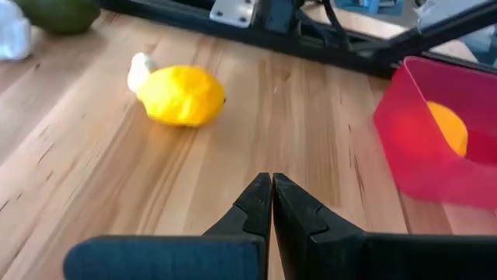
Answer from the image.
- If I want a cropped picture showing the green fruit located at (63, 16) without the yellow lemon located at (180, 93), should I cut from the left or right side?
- Right.
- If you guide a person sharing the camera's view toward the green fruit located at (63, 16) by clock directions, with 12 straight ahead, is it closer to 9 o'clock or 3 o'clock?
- 9 o'clock.
